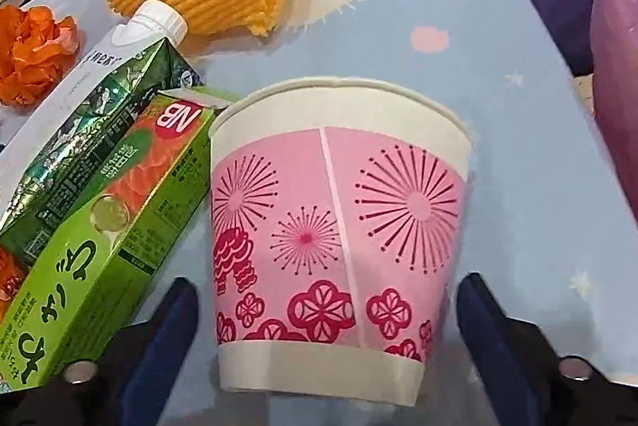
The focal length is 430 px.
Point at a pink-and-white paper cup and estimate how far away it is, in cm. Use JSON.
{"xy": [334, 180], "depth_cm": 11.1}
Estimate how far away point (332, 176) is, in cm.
11.1
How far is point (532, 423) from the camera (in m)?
0.064
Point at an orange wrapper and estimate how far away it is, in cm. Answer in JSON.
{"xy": [26, 51], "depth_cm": 22.6}
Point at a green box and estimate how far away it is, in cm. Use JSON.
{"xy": [91, 274], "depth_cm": 12.9}
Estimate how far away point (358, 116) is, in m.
0.117
